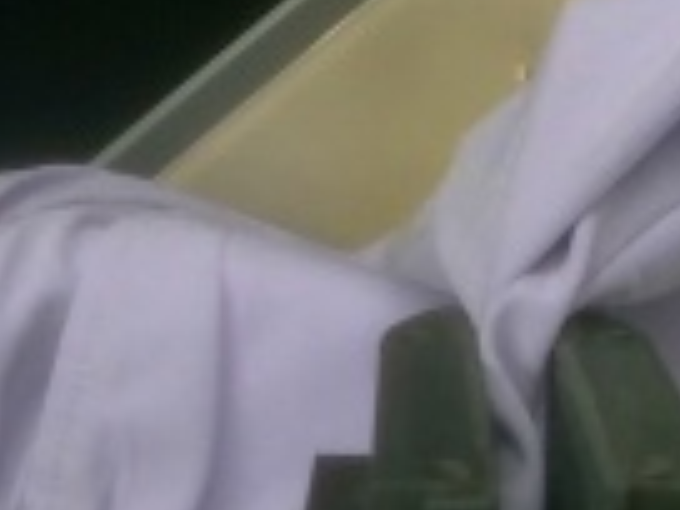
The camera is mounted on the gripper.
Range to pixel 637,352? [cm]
It's roughly 9.4 centimeters from the lens.
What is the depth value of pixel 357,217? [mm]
Maybe 286 millimeters.
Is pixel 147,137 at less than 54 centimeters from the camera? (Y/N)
Y.
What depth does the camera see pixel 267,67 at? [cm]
Looks like 25.4 centimeters.
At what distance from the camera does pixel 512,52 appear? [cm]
Maybe 27.0 centimeters.
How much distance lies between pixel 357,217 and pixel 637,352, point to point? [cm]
Just about 19.4 centimeters.
